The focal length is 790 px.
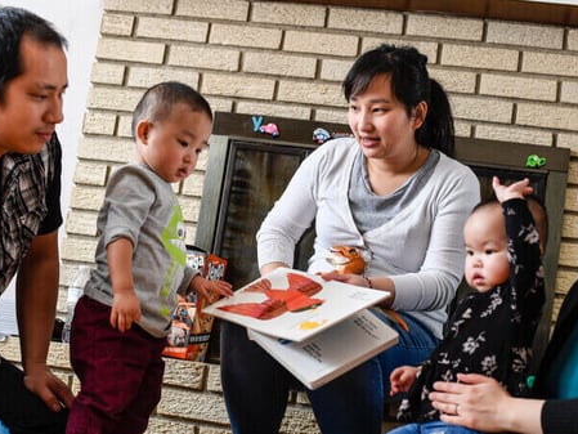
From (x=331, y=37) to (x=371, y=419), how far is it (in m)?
1.69

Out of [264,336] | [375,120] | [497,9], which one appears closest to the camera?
[264,336]

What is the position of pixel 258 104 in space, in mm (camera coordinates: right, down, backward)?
(-108, -393, -2775)

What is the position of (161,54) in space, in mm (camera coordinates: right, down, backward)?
(-454, -578, -2830)

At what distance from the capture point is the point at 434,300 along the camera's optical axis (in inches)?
58.5

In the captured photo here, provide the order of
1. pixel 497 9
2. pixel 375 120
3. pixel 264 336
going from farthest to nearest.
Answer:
pixel 497 9 > pixel 375 120 > pixel 264 336

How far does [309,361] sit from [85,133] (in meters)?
1.80

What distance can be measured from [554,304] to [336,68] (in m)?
1.09

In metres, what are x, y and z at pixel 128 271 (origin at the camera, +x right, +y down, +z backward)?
(-0.28, 0.10, -1.40)

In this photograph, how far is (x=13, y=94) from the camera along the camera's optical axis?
1.27 meters

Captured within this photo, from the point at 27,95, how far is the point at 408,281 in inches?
29.0

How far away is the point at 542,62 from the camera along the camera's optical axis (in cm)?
269

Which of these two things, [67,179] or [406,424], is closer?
[406,424]

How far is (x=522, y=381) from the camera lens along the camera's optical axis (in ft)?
3.71

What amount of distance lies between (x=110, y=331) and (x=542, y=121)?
5.92ft

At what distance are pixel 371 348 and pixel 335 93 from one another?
163 cm

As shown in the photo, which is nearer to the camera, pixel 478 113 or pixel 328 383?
pixel 328 383

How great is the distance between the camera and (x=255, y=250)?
2667mm

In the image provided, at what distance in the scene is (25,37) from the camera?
50.4 inches

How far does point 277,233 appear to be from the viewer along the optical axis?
1696 millimetres

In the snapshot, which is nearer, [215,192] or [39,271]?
[39,271]

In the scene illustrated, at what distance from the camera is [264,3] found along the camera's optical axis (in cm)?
281

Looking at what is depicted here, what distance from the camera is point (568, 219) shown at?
2606mm
